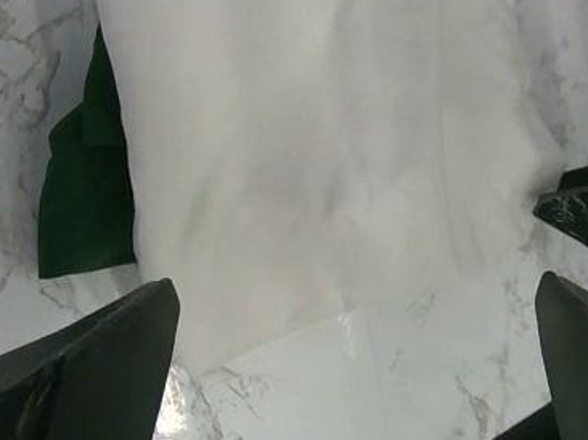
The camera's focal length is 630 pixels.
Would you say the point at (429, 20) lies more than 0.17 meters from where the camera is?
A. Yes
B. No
A.
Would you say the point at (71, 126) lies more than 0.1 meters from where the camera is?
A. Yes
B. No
A.
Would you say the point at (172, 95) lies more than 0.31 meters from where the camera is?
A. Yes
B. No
B.
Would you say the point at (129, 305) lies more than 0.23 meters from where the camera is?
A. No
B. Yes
A.
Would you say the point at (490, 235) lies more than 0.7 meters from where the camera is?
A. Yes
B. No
B.
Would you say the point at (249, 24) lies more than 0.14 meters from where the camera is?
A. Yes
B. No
A.
